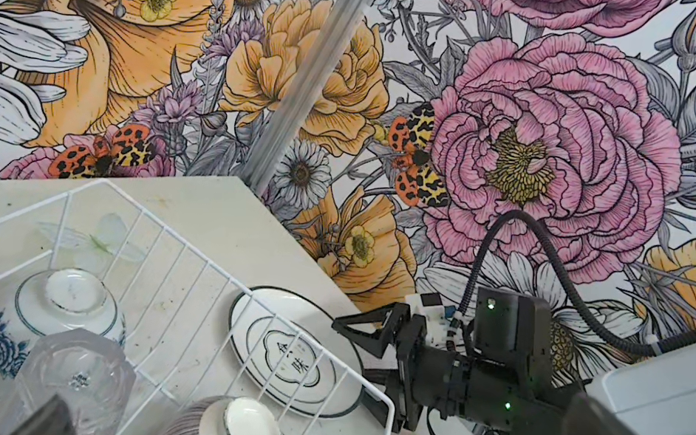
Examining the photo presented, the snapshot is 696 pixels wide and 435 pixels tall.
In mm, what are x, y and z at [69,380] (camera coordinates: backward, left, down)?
(-302, 166, 89)

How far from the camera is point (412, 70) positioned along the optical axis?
2.607 ft

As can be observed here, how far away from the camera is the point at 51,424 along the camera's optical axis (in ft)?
0.29

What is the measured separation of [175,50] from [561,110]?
536 millimetres

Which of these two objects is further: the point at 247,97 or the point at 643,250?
the point at 247,97

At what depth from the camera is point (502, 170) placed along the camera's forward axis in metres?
0.74

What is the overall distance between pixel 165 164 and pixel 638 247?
679 mm

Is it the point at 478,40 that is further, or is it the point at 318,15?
the point at 318,15

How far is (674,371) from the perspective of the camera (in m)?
0.42

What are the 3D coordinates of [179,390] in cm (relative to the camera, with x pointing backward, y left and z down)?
(-48.8, 16.1, 14.9)

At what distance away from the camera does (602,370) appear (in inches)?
27.79

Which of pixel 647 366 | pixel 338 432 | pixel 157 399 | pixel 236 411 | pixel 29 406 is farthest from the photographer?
pixel 338 432

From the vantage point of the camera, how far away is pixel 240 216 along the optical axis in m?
0.79

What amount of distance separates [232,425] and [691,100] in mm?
630

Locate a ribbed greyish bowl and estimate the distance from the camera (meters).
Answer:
(245, 433), 0.386 meters

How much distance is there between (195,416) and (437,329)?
299mm

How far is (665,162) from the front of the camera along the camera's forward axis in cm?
64.6

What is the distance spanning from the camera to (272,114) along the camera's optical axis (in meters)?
0.89
